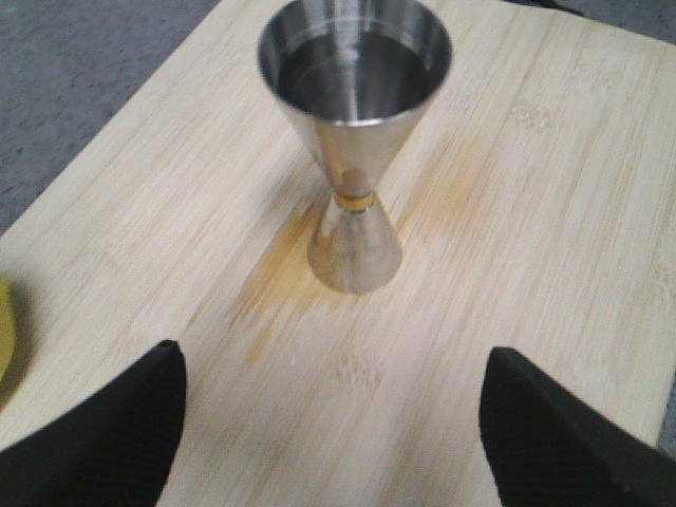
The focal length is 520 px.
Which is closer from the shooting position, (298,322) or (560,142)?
(298,322)

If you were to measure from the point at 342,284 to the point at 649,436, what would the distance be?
12.6cm

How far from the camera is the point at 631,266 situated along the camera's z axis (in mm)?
224

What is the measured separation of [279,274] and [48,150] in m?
0.153

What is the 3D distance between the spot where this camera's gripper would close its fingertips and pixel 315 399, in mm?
90

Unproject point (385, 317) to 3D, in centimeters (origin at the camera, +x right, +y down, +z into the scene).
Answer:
(1.9, 3.5, 21.6)

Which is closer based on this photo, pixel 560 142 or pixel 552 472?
pixel 552 472

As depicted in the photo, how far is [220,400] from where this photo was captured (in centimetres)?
20.1

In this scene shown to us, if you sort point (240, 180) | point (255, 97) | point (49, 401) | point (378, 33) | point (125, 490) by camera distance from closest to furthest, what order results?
point (125, 490), point (378, 33), point (49, 401), point (240, 180), point (255, 97)

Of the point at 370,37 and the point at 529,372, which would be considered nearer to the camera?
the point at 529,372

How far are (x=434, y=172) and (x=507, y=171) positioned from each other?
1.36 inches

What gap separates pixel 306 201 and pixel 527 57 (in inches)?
5.84

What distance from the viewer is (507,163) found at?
0.252 metres

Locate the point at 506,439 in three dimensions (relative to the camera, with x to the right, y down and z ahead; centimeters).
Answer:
(3.3, 4.0, 10.2)

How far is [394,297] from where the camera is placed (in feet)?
0.722

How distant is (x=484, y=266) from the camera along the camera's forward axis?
0.226m

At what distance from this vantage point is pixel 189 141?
0.261 metres

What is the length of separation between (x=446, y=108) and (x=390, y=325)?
121 mm

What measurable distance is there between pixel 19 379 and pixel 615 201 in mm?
263

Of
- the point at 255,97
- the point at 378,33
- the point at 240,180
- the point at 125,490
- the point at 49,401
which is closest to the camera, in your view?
the point at 125,490

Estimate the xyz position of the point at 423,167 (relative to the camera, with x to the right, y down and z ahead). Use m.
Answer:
(0.041, -0.031, 0.252)

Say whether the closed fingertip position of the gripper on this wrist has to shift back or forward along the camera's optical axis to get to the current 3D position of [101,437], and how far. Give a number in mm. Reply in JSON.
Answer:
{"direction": "back", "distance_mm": 41}

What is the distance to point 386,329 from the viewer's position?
0.701 feet

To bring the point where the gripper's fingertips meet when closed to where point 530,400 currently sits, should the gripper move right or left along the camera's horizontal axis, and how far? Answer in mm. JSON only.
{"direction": "right", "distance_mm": 34}

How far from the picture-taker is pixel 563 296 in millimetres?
219

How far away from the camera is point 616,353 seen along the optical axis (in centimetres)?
20.7

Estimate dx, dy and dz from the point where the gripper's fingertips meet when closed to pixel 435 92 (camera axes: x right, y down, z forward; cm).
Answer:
(2.3, -6.5, 0.4)
